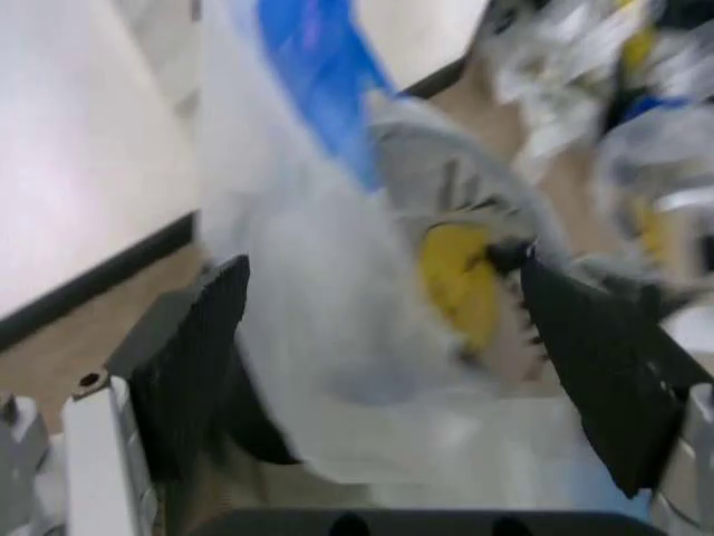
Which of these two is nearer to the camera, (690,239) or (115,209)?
(115,209)

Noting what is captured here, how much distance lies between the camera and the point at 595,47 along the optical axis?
0.774 m

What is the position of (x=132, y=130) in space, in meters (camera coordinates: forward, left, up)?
(0.399, 0.248, 0.115)

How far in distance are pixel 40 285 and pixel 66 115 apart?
225 mm

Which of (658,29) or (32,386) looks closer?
(32,386)

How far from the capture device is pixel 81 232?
0.455 m

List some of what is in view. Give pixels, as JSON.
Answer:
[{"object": "bag", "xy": [335, 303]}]

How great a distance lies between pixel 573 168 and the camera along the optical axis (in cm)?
80.7

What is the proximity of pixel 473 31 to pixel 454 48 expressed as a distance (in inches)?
2.05

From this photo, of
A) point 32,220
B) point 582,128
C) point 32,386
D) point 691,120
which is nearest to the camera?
point 32,220

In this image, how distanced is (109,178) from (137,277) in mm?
172

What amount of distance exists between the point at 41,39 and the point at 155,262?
12.45 inches

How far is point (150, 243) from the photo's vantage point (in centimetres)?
54.7

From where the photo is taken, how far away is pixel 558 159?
80.7cm

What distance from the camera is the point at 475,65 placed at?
84.0 centimetres

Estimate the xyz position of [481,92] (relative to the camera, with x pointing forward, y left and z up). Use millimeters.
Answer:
(824, -288, 300)

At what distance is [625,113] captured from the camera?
0.789m

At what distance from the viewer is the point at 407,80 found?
70.5 cm
